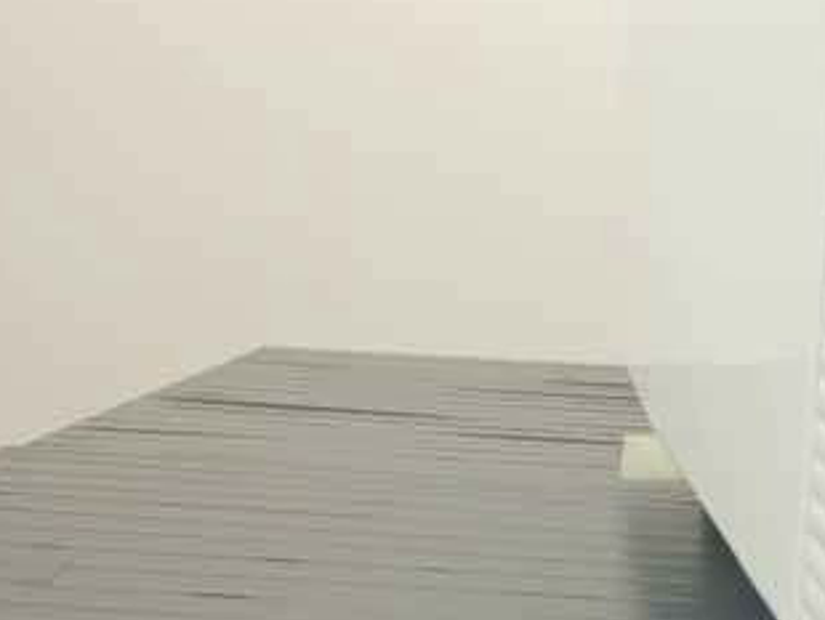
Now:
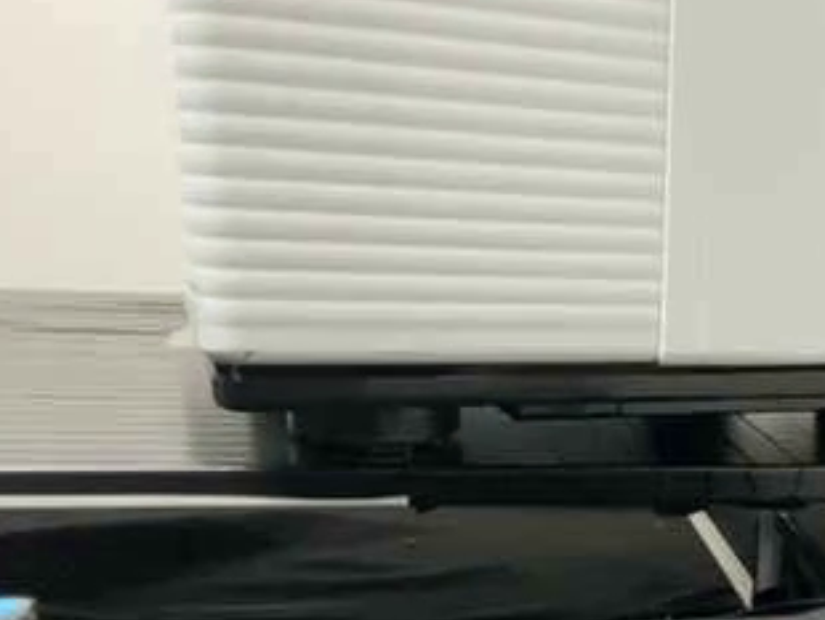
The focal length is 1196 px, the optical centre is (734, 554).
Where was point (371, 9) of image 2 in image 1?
out of view
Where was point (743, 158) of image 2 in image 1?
out of view
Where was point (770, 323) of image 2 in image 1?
out of view
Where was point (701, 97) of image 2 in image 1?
out of view
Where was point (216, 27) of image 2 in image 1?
out of view
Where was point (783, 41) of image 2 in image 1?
out of view
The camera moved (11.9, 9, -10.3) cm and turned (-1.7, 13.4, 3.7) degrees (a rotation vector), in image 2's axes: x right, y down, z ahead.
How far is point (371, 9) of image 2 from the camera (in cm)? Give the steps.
Same point in image 1: out of view, so can't triangulate
Depth ≈ 31.5 cm
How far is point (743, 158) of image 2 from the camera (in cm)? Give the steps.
Same point in image 1: out of view, so can't triangulate
Depth ≈ 36.0 cm
